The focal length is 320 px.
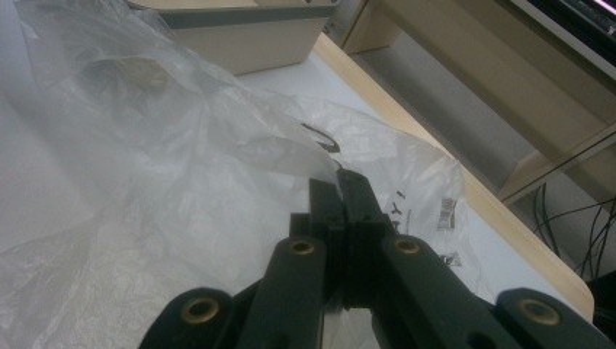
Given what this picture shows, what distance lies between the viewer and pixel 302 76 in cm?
41.7

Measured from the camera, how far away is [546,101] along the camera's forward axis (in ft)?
4.197

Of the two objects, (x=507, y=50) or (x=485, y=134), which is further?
(x=485, y=134)

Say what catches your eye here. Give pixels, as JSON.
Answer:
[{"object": "clear plastic bag", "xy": [160, 182]}]

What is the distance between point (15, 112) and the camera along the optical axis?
0.796 ft

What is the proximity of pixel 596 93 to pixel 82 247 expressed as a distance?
1598mm

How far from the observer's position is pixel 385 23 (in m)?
1.882

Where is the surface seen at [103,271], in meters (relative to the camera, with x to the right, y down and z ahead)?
(-0.133, 0.063, 0.204)

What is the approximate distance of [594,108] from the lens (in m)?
1.191

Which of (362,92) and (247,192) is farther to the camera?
(362,92)

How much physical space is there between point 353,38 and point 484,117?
1.055 meters

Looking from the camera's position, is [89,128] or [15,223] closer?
[15,223]

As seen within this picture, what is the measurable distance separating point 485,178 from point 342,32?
3.751 ft

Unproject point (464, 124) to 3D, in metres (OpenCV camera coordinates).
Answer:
(0.972, -0.315, 1.955)

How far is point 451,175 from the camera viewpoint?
324 mm

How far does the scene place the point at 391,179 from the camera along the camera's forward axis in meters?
0.301

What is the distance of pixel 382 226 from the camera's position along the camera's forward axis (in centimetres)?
7.9

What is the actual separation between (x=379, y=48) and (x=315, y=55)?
184.3 centimetres
